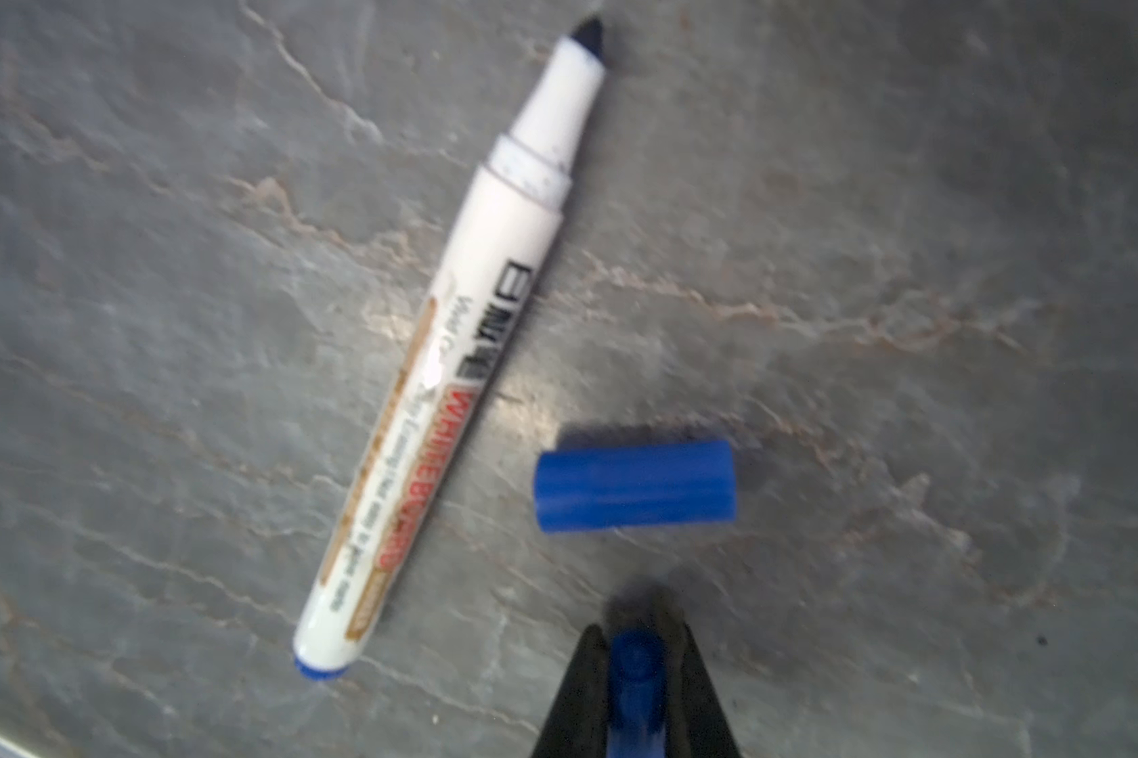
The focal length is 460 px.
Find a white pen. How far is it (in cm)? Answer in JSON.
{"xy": [510, 218], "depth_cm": 6.5}
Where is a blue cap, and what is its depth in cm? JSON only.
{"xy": [600, 488], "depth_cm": 7.7}
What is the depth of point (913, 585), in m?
0.09
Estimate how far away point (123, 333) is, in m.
0.09
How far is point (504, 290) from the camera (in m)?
0.07
